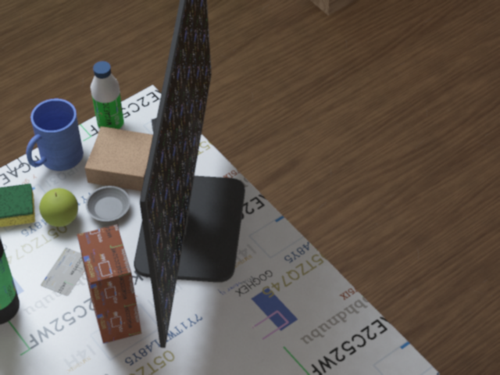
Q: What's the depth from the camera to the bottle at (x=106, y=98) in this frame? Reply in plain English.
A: The bottle at (x=106, y=98) has a depth from the camera of 7.0 feet.
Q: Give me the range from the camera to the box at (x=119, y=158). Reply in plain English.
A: From where the picture was taken, the box at (x=119, y=158) is about 7.0 feet away.
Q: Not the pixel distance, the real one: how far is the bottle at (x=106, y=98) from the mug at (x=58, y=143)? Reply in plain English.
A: Going straight from the bottle at (x=106, y=98) to the mug at (x=58, y=143) covers 0.4 feet.
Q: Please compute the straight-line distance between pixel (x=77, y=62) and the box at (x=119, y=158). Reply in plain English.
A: A string stretched from pixel (x=77, y=62) to the box at (x=119, y=158) would measure 3.8 feet.
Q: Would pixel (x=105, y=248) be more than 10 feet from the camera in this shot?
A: no
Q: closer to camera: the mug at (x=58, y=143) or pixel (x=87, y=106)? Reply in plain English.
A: Of the mug at (x=58, y=143) and pixel (x=87, y=106), nearest the camera position is the mug at (x=58, y=143).
